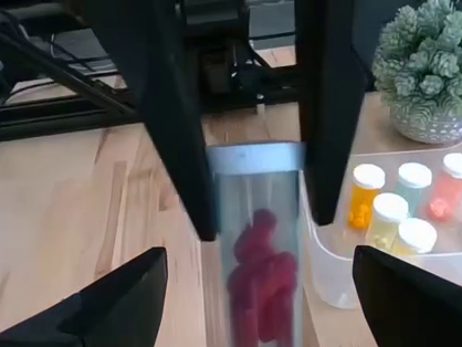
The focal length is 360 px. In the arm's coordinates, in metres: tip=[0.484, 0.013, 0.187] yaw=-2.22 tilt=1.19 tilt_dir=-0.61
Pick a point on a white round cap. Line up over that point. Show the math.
White round cap: at (413, 171)
Spot straight below the gripper: (265, 258)
Offset right in the picture: about 0.135 m
Offset up in the picture: about 0.171 m
Picture right, in the arm's axes = (cos(yaw), sin(yaw)) = (cos(-2.22), sin(-2.22)) = (-0.605, -0.797)
Picture up, in the arm's axes = (-sin(yaw), cos(yaw)) = (0.797, -0.605)
Move = offset right * picture right + offset up * picture up = 0.135 * (-0.605, -0.797) + 0.171 * (0.797, -0.605) = (0.055, -0.211) m
New position = tip + move = (0.484, 0.013) + (0.055, -0.211) = (0.539, -0.198) m
Length of the move = sqrt(0.055^2 + (-0.211)^2) = 0.218 m
Lined up before the move (within 0.02 m)? 0.218 >= 0.02, so no
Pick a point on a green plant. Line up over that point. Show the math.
Green plant: at (448, 54)
Spot straight below the gripper: (265, 258)
Offset right in the picture: about 0.192 m
Offset up in the picture: about 0.273 m
Picture right, in the arm's axes = (cos(yaw), sin(yaw)) = (cos(-2.22), sin(-2.22)) = (-0.605, -0.797)
Picture up, in the arm's axes = (-sin(yaw), cos(yaw)) = (0.797, -0.605)
Move = offset right * picture right + offset up * picture up = 0.192 * (-0.605, -0.797) + 0.273 * (0.797, -0.605) = (0.101, -0.318) m
New position = tip + move = (0.484, 0.013) + (0.101, -0.318) = (0.585, -0.305) m
Length of the move = sqrt(0.101^2 + (-0.318)^2) = 0.334 m
Lined up before the move (within 0.02 m)? 0.334 >= 0.02, so no
